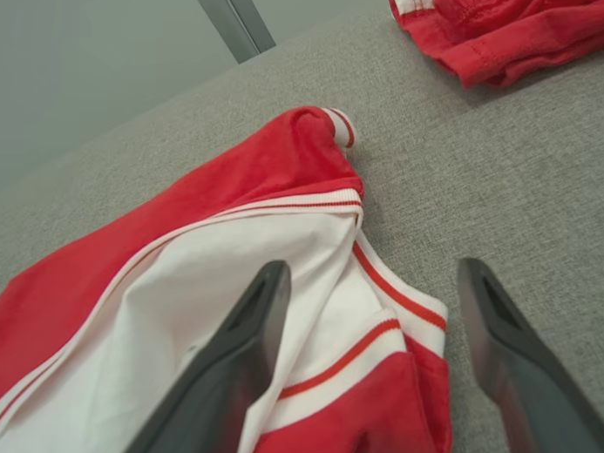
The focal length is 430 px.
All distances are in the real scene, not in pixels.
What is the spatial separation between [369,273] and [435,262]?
25 mm

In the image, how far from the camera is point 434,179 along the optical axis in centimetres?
17.7

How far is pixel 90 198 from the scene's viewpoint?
0.322 meters

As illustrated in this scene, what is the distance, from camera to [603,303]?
120mm

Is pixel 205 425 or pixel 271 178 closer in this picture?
pixel 205 425

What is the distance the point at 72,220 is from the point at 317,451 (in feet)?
0.831

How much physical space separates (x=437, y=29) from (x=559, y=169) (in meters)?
0.128

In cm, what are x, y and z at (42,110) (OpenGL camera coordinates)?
(-40.0, 18.1, -71.8)

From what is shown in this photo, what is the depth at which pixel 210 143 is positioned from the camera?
289mm

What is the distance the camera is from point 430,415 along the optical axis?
0.118m

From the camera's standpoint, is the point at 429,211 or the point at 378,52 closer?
the point at 429,211

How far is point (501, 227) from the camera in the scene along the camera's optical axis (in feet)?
0.490

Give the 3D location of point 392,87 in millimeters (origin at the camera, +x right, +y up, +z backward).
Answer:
(51, 77, -236)

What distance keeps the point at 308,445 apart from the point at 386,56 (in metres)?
0.225

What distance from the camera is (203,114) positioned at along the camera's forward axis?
1.090ft

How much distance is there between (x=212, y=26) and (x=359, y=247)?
1.946 ft

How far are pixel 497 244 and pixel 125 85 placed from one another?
68.5 cm

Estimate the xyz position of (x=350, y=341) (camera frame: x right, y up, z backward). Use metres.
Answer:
(0.016, -0.037, -0.136)

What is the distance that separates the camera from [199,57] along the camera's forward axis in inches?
26.66

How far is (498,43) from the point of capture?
179 mm

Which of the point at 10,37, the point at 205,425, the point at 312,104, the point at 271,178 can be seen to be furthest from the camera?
the point at 10,37

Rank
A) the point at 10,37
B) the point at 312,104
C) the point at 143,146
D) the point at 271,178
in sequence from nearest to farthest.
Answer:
the point at 271,178 < the point at 312,104 < the point at 143,146 < the point at 10,37

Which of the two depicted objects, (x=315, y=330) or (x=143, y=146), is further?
(x=143, y=146)
